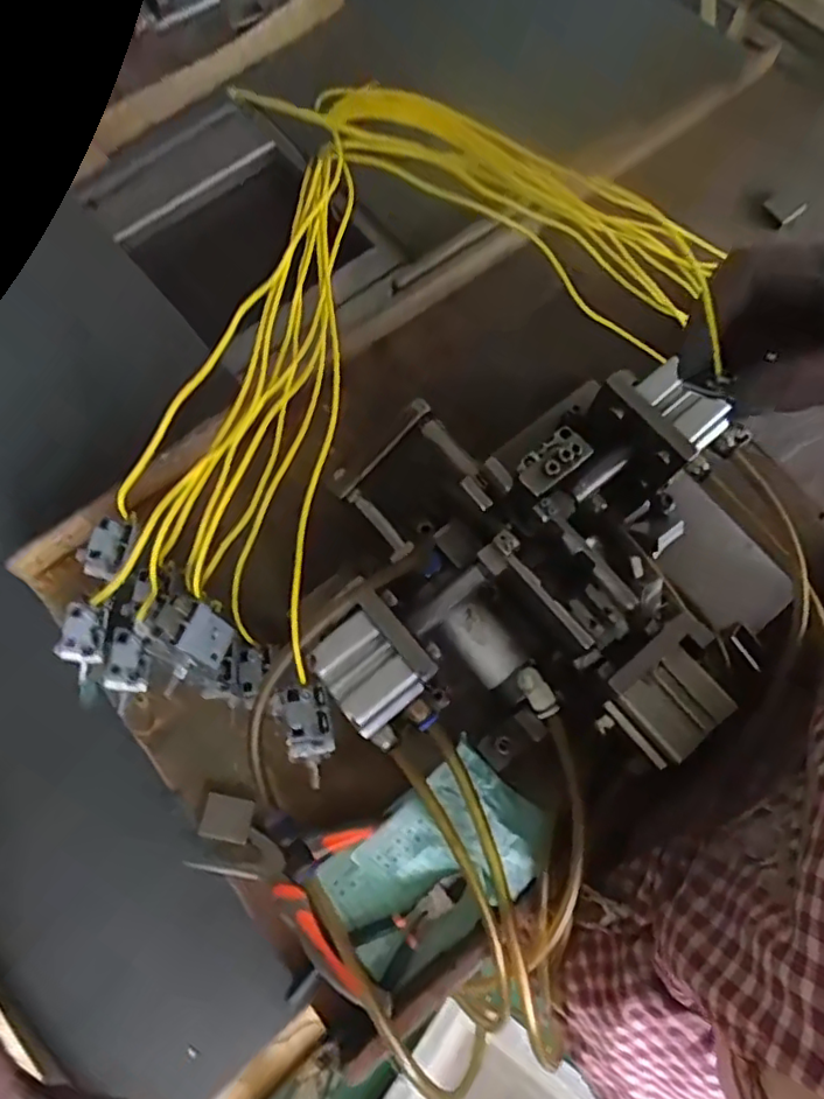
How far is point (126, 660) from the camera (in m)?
0.411
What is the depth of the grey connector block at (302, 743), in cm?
36.5
